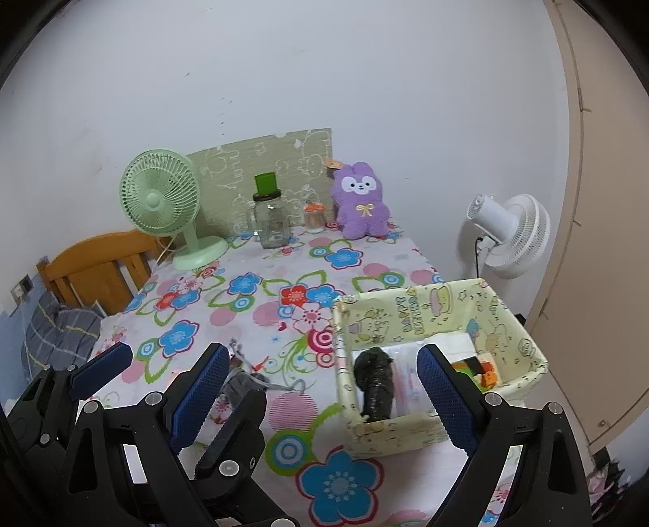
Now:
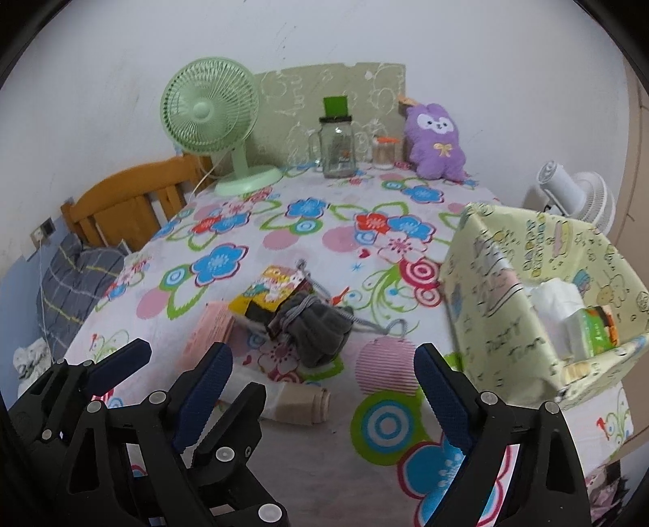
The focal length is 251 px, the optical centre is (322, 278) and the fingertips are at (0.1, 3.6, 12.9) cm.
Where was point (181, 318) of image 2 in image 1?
[155, 382]
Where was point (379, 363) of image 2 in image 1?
[284, 411]
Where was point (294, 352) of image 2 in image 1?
[230, 405]
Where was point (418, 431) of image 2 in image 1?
[309, 455]
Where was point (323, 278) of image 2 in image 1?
[251, 350]
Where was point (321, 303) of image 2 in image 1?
[243, 372]
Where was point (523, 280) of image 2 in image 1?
[405, 340]
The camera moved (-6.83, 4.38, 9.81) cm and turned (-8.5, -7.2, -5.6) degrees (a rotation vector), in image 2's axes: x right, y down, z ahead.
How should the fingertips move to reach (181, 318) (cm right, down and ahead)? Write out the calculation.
Match in image 1: (155, 382)
Lens distortion: too large to triangulate
Depth by eye ≈ 24.6 cm
Right of the camera ≈ -15.8 cm
Down from the camera ≈ 4.5 cm
From the fingertips = (right, down, depth) − fingertips = (-15.8, 4.5, 24.6) − (0.1, 3.6, 12.9) = (-15.9, 0.9, 11.7) cm
Is that point where the fingertips would close? no
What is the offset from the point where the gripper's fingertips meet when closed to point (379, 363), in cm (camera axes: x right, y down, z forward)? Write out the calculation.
Match in image 1: (284, 411)
Lens distortion: too large to triangulate
Depth by eye ≈ 18.8 cm
Right of the camera ≈ 4.5 cm
Down from the camera ≈ 6.8 cm
From the fingertips = (right, down, depth) − fingertips = (4.5, 6.8, 18.8) − (0.1, 3.6, 12.9) = (4.4, 3.2, 5.9) cm
Is that point where the fingertips would close? no
